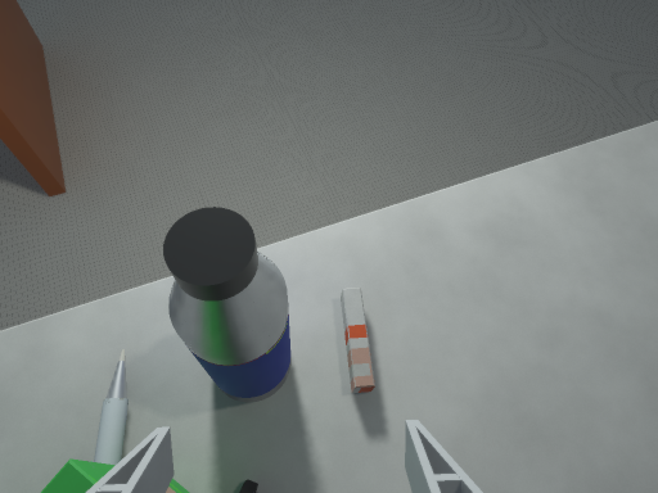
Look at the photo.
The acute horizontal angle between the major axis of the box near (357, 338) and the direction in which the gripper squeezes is 86 degrees.
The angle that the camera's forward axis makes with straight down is 30 degrees.
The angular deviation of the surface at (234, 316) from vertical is 21 degrees.
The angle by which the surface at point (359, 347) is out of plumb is 90 degrees.
